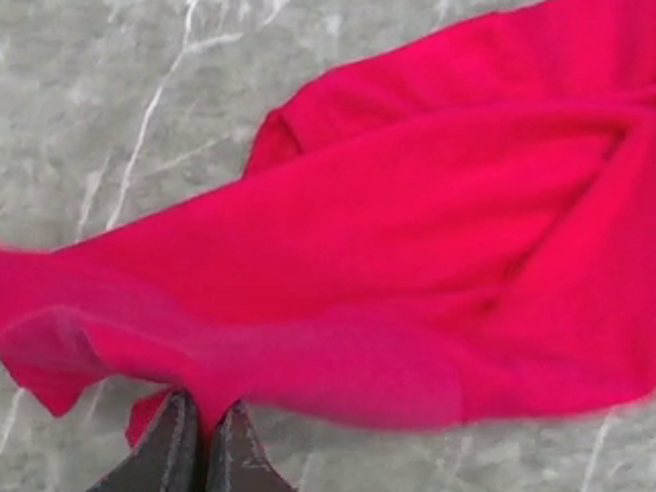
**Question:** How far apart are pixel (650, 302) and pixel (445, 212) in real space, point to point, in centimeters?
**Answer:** about 12 centimeters

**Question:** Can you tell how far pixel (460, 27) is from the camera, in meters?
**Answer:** about 0.42 meters

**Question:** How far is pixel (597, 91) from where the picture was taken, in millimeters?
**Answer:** about 453 millimeters

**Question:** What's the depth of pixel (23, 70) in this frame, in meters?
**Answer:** about 0.33 meters

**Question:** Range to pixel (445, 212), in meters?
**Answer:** about 0.40 meters

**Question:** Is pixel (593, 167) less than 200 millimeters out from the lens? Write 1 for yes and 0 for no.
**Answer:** 0

